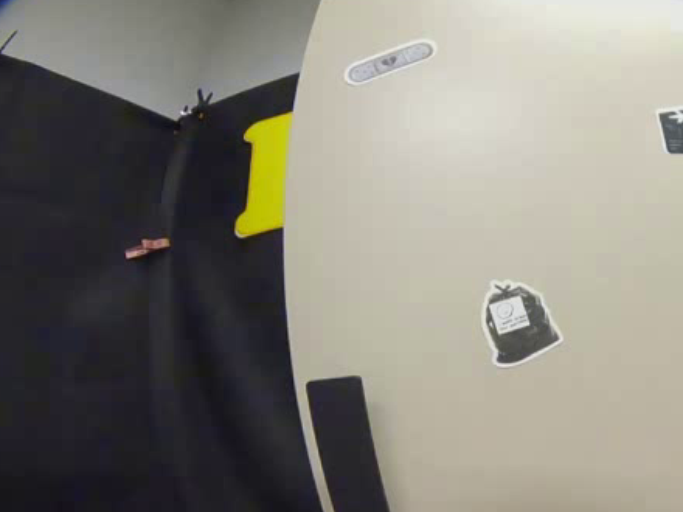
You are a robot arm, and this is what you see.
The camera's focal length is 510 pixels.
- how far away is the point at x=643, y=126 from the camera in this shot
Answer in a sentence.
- The point at x=643, y=126 appears at a camera distance of 28.5 cm.
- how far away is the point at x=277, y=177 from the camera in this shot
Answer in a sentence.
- The point at x=277, y=177 appears at a camera distance of 110.4 cm.
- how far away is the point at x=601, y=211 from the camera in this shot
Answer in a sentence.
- The point at x=601, y=211 appears at a camera distance of 28.0 cm.
